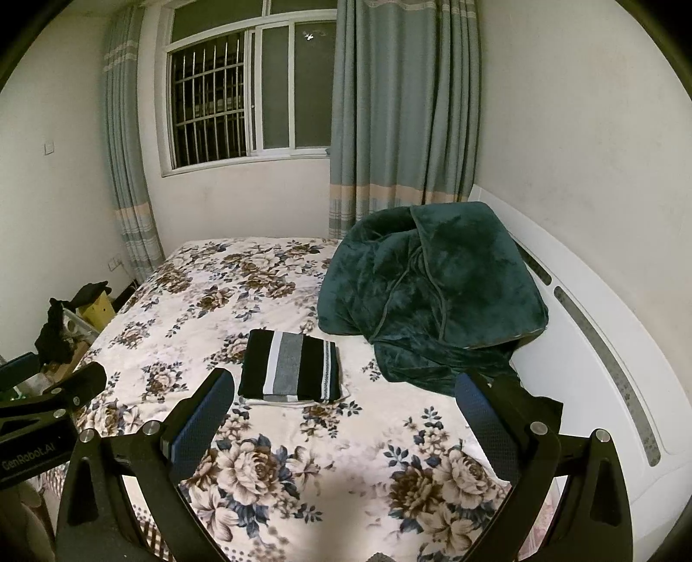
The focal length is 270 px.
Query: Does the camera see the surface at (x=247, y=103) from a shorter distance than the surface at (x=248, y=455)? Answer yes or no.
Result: no
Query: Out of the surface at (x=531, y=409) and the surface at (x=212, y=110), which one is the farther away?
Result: surface at (x=212, y=110)
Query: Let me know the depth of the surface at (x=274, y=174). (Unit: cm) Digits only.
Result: 177.5
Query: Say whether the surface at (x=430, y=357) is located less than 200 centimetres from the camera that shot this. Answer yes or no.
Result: yes
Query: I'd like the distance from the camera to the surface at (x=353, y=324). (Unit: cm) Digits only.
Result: 102.4
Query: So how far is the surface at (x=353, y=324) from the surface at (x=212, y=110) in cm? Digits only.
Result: 212.8
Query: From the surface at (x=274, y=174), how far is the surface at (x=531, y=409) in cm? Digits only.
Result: 198.7
